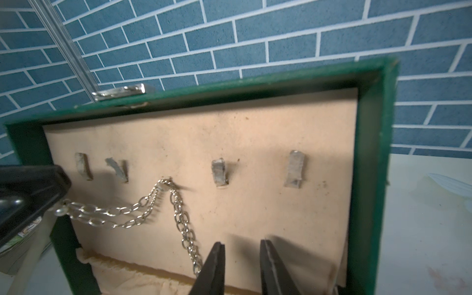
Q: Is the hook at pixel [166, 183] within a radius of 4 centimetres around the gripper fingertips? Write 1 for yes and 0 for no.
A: 0
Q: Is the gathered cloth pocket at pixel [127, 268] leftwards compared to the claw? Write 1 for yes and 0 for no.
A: 1
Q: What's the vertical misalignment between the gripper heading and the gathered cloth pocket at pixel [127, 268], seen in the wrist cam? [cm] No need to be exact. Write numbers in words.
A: Down: six centimetres
